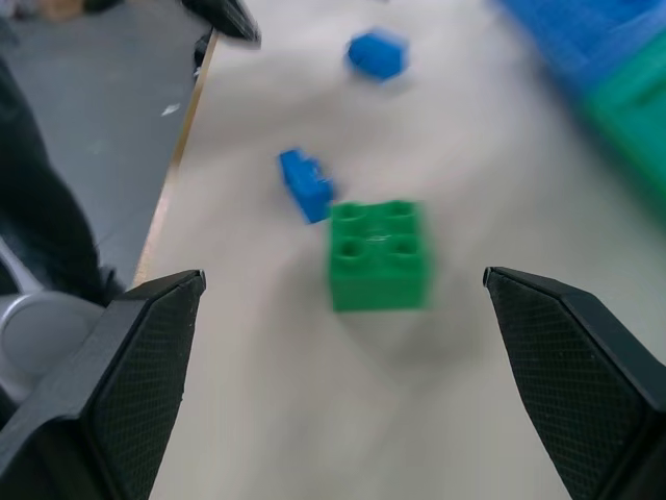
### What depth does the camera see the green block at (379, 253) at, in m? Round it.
Estimated at 0.13m.

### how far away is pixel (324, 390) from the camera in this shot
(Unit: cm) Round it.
About 13cm from the camera.

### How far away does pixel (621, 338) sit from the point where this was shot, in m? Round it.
Approximately 0.07m.

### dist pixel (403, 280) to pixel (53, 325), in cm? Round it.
Somewhere around 27cm.

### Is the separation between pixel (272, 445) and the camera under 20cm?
Yes

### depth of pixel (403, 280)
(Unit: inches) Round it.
About 5in from the camera.

